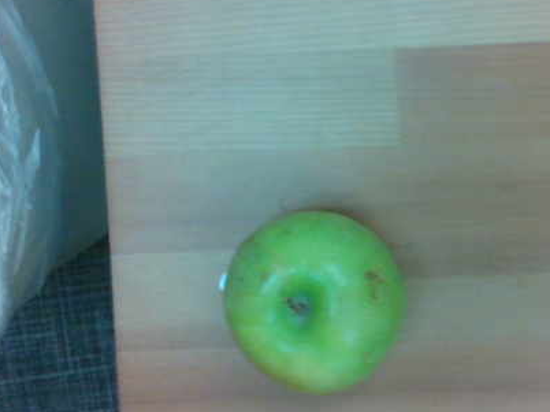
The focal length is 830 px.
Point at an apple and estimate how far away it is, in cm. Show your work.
Location: (315, 299)
Opposite edges: (251, 236), (378, 362)
Span in pixels = sqrt((378 - 251)**2 + (362 - 236)**2) = 179 px
Actual span ~ 6.7 cm
Depth = focal length * actual span / span in pixels = 830 * 6.7 / 179 = 31.1 cm
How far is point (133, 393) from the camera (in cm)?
36.3
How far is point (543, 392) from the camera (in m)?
0.362
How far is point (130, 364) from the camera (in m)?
0.364
